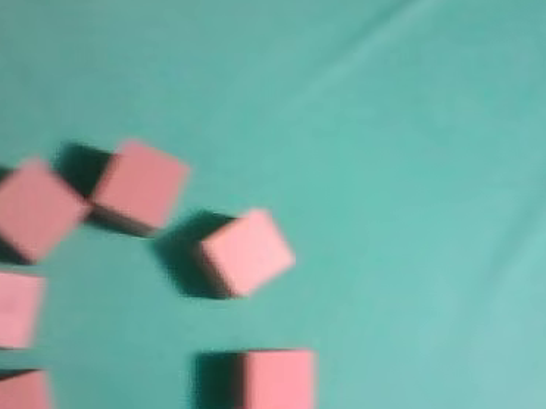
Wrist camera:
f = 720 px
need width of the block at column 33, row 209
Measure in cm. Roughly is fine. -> 3 cm
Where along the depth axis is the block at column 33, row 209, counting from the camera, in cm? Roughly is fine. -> 29 cm
